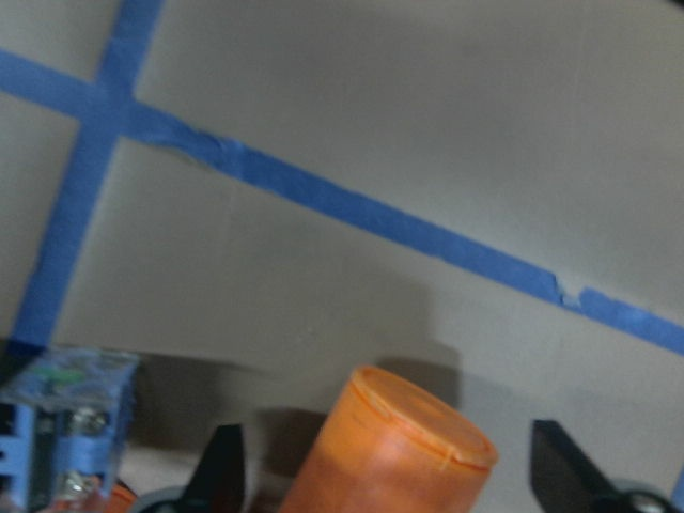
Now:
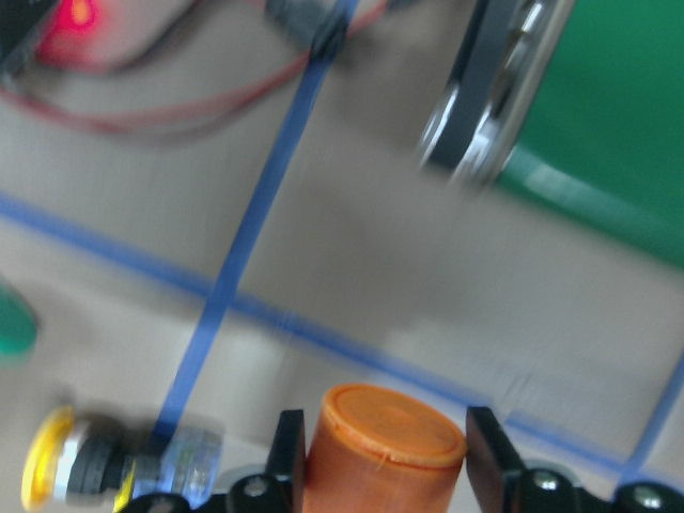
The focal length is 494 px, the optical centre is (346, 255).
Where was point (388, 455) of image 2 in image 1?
moved
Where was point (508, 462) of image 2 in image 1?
on the gripper
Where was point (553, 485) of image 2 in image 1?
on the gripper
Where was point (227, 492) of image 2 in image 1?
on the gripper
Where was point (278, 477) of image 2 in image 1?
on the gripper
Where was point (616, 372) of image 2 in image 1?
out of view
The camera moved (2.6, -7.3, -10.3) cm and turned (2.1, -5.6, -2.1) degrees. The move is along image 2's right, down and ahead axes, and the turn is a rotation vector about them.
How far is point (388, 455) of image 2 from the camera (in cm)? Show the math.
Match in image 1: it moved, so can't triangulate
Depth ≈ 13.4 cm
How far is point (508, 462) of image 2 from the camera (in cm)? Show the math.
Match in image 1: it moves with the camera, so can't triangulate
Depth ≈ 12.1 cm
